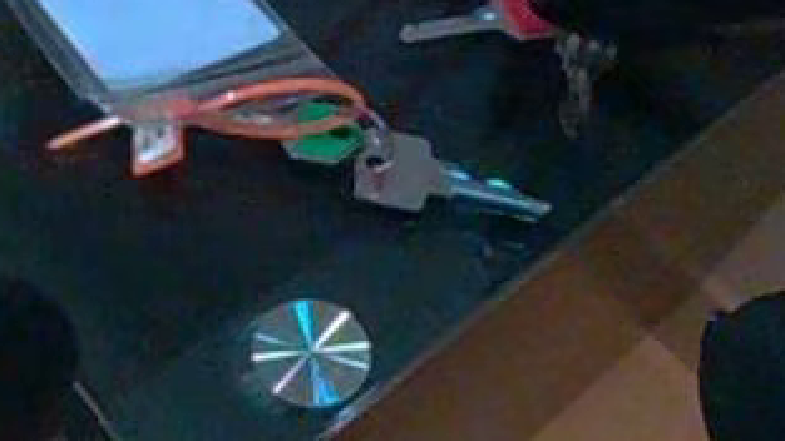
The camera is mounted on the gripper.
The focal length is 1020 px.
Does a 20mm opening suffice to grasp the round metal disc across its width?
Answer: No.
